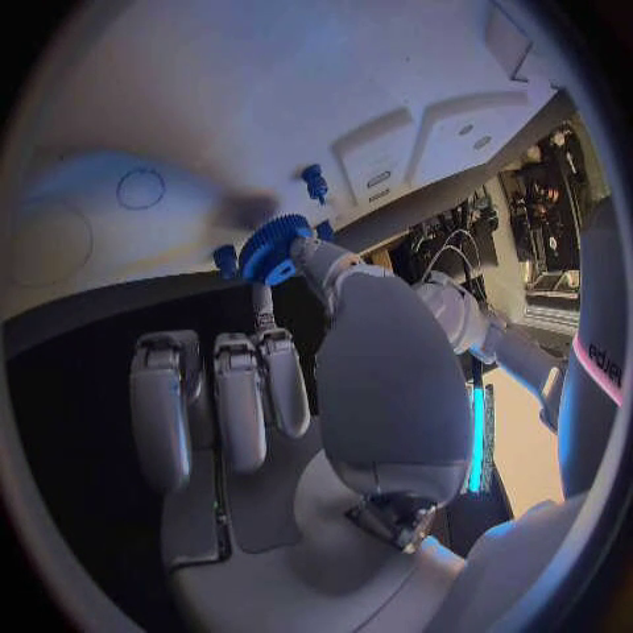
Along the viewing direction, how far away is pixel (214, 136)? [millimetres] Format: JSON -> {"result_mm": 52}
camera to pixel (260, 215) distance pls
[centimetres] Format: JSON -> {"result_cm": 13.3}
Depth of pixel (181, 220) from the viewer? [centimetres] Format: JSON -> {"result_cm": 8.7}
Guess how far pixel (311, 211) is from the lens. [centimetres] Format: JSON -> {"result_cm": 16.7}
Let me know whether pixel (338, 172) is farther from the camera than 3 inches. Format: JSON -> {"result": true}
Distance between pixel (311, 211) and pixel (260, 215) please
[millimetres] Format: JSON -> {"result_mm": 57}
